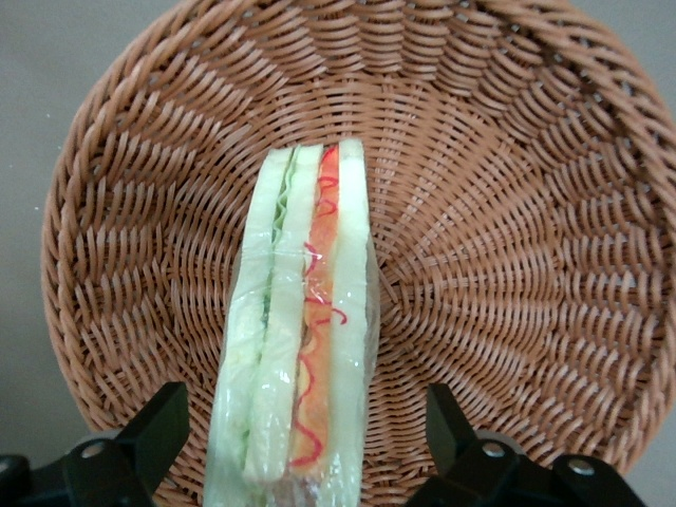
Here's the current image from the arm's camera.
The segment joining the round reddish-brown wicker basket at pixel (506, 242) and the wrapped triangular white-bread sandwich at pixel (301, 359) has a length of 130 millimetres.
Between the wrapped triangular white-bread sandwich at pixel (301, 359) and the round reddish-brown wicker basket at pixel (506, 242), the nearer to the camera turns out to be the wrapped triangular white-bread sandwich.
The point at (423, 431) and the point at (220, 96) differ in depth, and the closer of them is the point at (220, 96).
